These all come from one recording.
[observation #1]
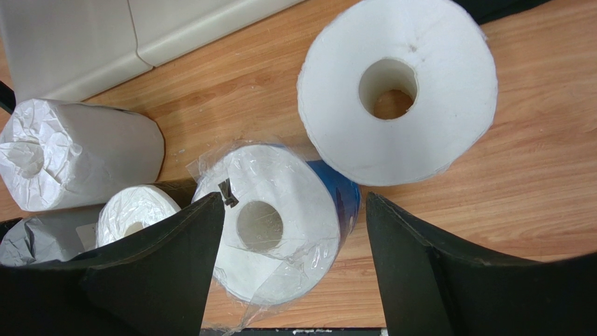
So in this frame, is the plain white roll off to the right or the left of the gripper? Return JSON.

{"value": "right"}

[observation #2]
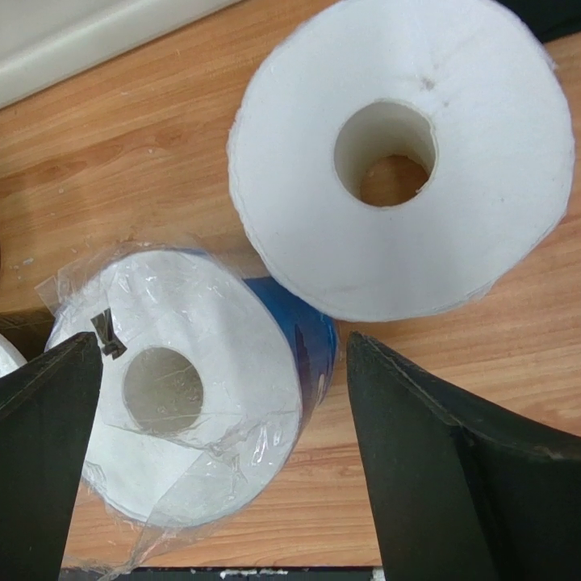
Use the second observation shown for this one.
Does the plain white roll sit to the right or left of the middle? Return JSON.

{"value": "right"}

